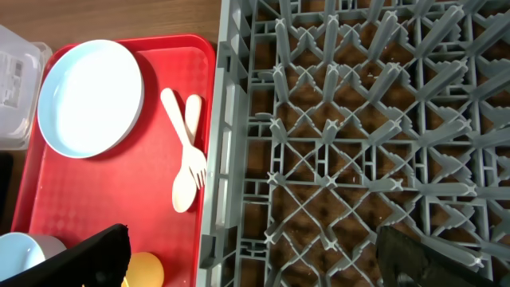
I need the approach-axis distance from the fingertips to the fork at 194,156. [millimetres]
224 millimetres.

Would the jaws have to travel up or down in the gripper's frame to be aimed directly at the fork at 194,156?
Down.

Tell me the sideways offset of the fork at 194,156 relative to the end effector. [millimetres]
Left: 77 millimetres.

